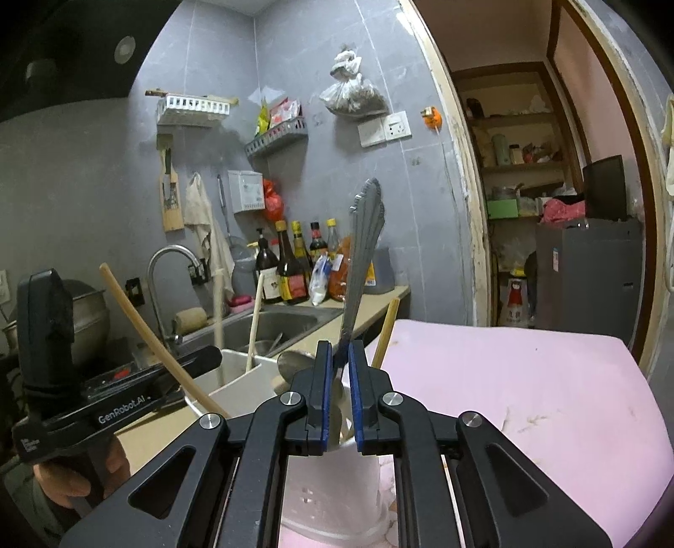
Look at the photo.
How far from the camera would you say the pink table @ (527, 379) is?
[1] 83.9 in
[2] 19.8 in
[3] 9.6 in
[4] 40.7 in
3
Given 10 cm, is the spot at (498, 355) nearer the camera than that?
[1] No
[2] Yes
1
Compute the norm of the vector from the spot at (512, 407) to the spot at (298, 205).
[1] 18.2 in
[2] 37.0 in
2
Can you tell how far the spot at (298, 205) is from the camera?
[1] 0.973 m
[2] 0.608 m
1
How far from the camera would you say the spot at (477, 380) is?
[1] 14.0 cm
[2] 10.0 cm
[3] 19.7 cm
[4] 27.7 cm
4
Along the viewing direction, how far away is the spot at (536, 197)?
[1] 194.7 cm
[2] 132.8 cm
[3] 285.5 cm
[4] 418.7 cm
2
